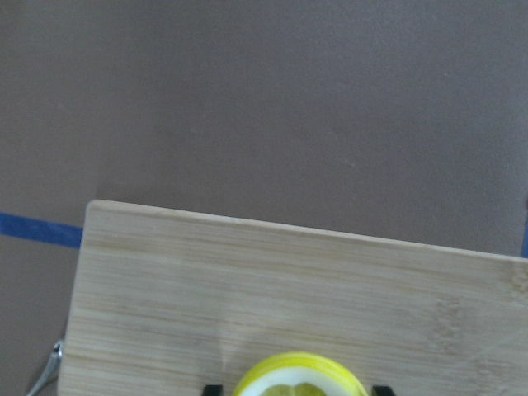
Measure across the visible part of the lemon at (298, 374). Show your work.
True span ≈ 4.3 cm
Edges: (245, 374), (353, 374)
Apparent span = 353 − 245 = 108 px
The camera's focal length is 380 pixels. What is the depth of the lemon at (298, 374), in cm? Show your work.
Depth = focal length × true span ÷ apparent span = 380 × 4.3 ÷ 108 = 15.1 cm
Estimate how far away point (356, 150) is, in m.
0.180
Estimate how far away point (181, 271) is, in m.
0.161
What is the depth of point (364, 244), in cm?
16.0
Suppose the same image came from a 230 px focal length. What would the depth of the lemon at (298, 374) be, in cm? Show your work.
Depth = focal length × true span ÷ apparent span = 230 × 4.3 ÷ 108 = 9.2 cm
